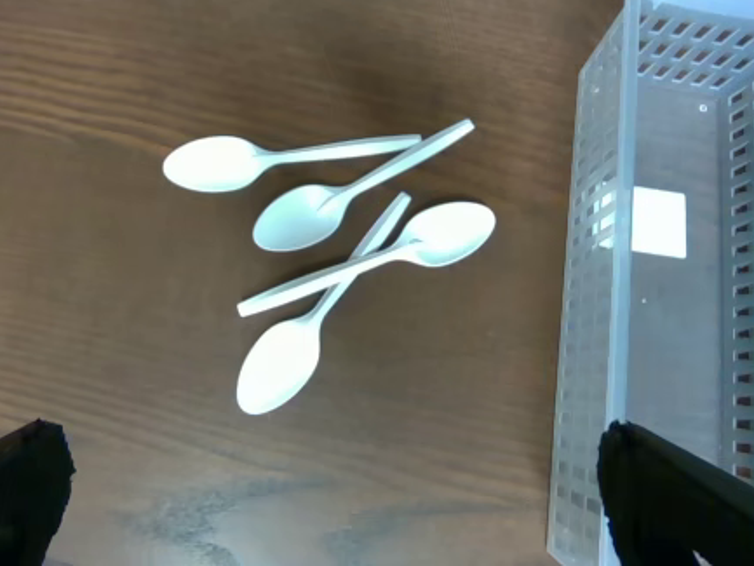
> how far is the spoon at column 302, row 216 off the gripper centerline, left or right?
left: 0.015 metres
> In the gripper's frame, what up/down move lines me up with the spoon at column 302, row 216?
down: 0.064 metres
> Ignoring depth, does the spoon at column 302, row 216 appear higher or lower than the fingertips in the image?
higher
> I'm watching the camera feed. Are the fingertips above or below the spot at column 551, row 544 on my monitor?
above
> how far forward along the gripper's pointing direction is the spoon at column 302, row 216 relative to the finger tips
approximately 0.258 metres
